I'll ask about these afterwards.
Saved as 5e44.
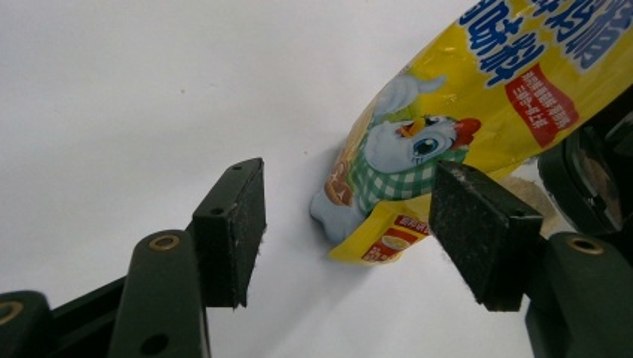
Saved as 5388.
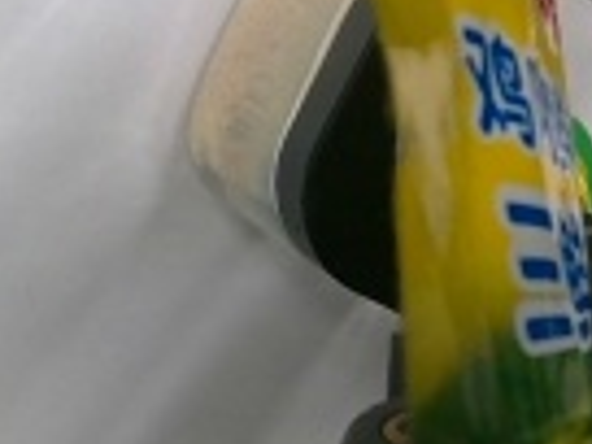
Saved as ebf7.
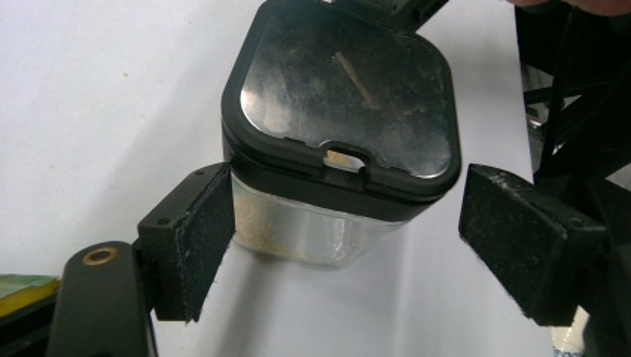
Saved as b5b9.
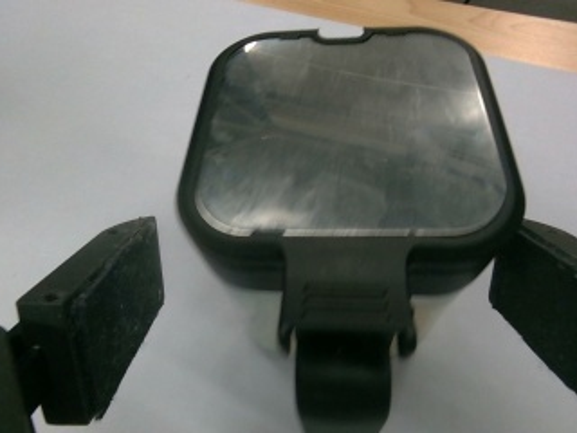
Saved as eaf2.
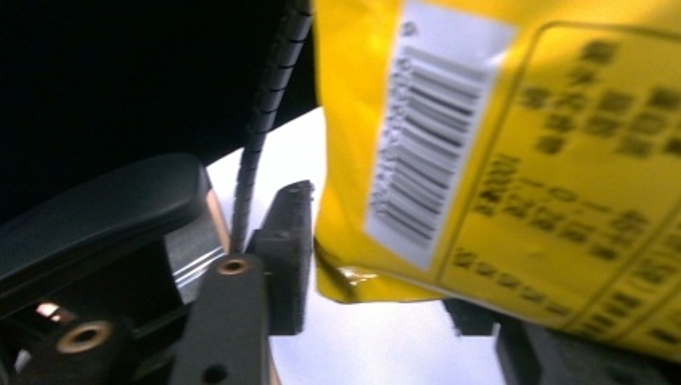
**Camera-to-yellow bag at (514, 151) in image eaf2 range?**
56 mm

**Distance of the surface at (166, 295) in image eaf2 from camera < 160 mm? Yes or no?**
No

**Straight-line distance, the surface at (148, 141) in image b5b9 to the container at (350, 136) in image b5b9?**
159 mm

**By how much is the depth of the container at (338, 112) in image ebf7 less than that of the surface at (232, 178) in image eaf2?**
260 mm

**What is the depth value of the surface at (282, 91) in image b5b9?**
96 mm

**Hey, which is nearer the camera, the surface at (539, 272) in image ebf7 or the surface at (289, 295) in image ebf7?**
The surface at (539, 272) in image ebf7

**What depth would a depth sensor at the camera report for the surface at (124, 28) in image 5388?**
208 mm

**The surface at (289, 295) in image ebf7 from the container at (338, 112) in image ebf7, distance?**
92 mm

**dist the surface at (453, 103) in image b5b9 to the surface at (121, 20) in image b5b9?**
279 mm

